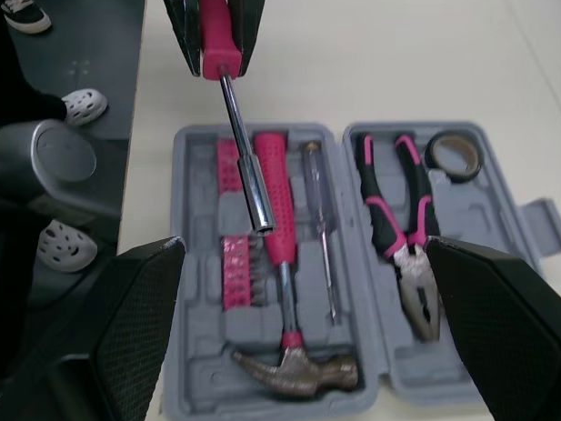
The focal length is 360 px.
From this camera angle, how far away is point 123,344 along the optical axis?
62 millimetres

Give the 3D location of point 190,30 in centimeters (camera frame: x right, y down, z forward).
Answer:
(-4.2, -8.4, 16.5)

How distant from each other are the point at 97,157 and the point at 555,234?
0.40 m

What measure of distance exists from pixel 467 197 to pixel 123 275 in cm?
27.1

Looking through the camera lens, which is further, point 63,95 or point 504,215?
point 63,95

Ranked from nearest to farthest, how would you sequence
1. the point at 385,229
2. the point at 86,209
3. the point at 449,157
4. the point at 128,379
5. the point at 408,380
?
the point at 128,379 → the point at 408,380 → the point at 385,229 → the point at 449,157 → the point at 86,209

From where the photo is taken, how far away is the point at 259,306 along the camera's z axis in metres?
0.22

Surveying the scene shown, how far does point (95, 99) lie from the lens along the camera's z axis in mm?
1079

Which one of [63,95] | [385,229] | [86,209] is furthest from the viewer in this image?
[63,95]

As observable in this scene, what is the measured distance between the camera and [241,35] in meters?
0.17

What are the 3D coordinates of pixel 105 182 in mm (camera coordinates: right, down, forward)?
(-183, -29, 371)

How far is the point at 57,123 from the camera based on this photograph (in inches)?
13.42

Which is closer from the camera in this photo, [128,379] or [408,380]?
[128,379]

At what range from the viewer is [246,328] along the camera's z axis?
21.0 centimetres

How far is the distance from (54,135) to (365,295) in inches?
12.39

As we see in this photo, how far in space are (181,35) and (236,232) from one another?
0.12m

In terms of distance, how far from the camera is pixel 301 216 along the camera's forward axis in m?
0.25

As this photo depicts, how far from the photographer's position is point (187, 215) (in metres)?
0.25

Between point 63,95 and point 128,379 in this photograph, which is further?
point 63,95

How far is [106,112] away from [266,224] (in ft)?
3.84

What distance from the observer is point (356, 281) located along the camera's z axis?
22.6 centimetres

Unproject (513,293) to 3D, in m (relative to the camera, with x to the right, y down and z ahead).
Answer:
(0.043, 0.015, 0.065)

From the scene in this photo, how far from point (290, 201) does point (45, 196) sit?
23.4cm
